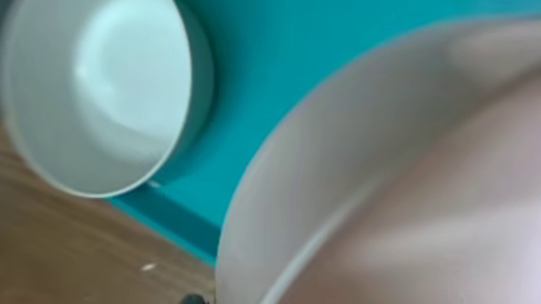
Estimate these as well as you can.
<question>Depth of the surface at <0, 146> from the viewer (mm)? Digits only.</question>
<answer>351</answer>
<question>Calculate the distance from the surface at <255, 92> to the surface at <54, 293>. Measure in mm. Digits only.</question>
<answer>190</answer>
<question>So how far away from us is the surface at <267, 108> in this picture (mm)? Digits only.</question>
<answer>275</answer>
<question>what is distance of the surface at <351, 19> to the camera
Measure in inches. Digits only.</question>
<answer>10.0</answer>
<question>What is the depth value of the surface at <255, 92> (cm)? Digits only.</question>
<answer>27.6</answer>
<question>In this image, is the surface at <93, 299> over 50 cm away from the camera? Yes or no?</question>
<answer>No</answer>
